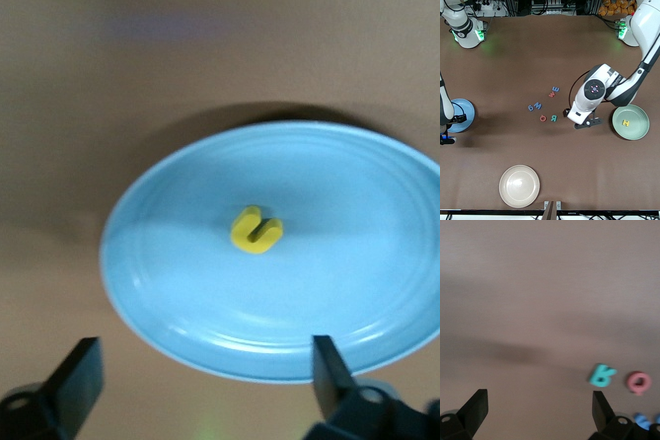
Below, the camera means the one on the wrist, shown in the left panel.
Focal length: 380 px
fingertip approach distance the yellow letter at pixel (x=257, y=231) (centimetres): 4.7
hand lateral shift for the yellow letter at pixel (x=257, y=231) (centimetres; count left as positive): -2.5
